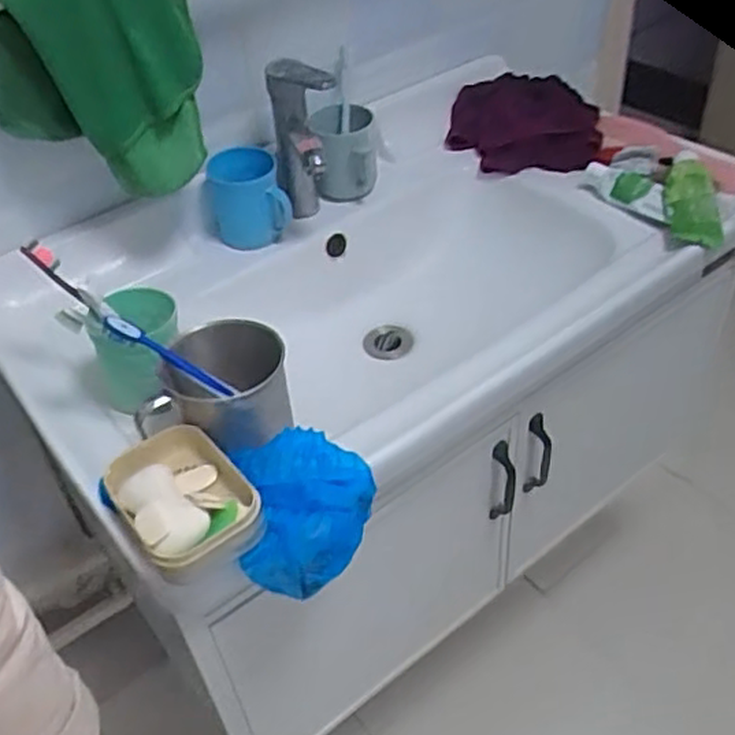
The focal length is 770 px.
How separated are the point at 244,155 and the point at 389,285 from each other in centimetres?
23.3

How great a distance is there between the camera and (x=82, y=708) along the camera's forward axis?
18.82 inches

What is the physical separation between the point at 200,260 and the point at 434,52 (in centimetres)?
45.1

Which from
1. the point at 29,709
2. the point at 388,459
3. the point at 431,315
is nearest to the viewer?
the point at 29,709

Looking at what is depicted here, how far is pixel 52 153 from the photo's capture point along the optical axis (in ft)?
2.408

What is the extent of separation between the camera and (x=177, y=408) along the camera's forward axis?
609mm

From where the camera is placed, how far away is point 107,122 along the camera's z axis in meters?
0.685

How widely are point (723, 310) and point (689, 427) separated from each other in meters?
0.201

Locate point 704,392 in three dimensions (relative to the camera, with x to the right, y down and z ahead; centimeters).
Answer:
(44.9, 3.3, 103.2)

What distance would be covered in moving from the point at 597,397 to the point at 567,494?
15.4 centimetres

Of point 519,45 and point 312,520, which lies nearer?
point 312,520

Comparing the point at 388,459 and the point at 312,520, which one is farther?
the point at 388,459

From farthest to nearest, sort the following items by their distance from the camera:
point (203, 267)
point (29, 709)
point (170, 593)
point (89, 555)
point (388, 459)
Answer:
point (89, 555)
point (203, 267)
point (388, 459)
point (170, 593)
point (29, 709)

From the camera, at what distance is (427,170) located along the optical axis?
97.2cm

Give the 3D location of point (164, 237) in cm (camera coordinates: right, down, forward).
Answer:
(-23.7, -15.2, 89.7)

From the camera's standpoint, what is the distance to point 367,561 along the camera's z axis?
2.451 feet

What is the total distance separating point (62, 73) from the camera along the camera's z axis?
0.658 metres

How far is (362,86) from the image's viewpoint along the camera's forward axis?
1.008 metres

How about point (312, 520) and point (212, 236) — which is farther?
point (212, 236)

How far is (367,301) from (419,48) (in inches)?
14.15

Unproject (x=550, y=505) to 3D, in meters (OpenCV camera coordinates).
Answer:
(0.226, 0.170, 0.952)

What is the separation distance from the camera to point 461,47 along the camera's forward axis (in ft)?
3.456

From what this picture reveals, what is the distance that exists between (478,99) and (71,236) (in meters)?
0.566
